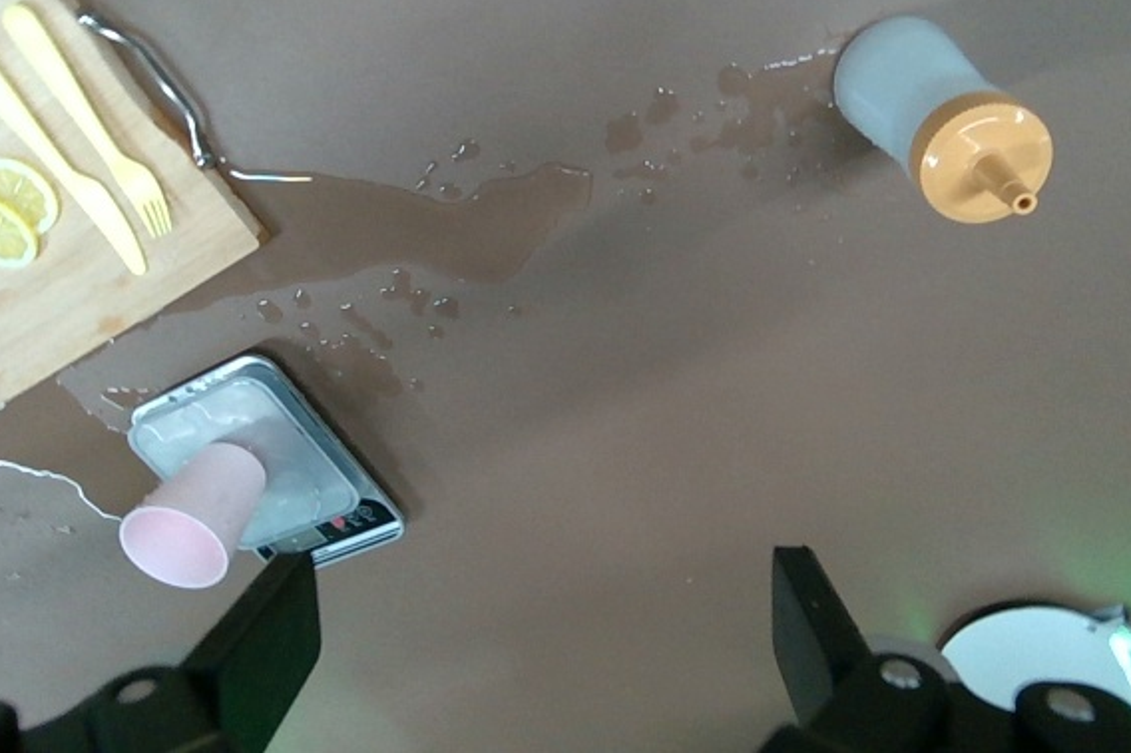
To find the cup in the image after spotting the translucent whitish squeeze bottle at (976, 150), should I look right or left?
left
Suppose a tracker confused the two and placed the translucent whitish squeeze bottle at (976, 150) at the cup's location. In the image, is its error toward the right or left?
left
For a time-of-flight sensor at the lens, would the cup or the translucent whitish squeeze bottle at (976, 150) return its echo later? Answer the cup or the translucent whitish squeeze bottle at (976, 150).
the cup
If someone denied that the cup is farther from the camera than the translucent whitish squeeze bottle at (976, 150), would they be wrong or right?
wrong
